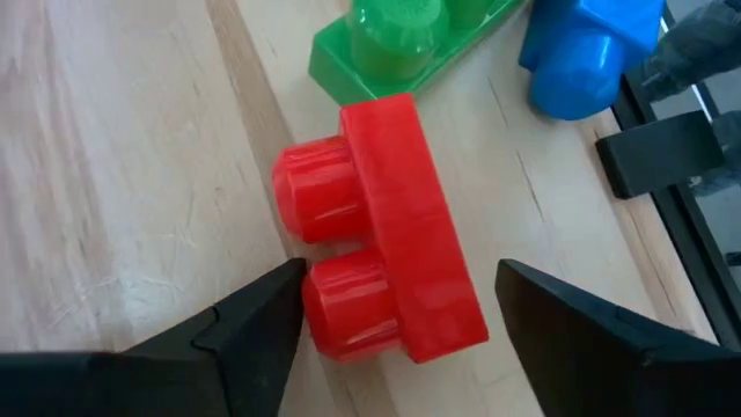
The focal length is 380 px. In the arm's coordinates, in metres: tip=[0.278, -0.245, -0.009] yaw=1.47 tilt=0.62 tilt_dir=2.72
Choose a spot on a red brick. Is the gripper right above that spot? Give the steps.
Red brick: at (398, 209)
Spot straight below the gripper: (407, 277)
Offset right in the picture ≈ -0.011 m
Offset up in the picture ≈ 0.012 m
Picture right, in the arm's axes = (cos(yaw), sin(yaw)) = (cos(1.47), sin(1.47)) = (0.101, 0.995)
Picture up, in the arm's axes = (-sin(yaw), cos(yaw)) = (-0.995, 0.101)
Move = offset right × picture right + offset up × picture up = -0.011 × (0.101, 0.995) + 0.012 × (-0.995, 0.101) = (-0.013, -0.010) m
Target = tip + move = (0.278, -0.245) + (-0.013, -0.010) = (0.265, -0.255) m
Distance to move = √((-0.013)² + (-0.010)²) = 0.016 m
Lined up (within 0.02 m)? 0.016 < 0.02, so yes
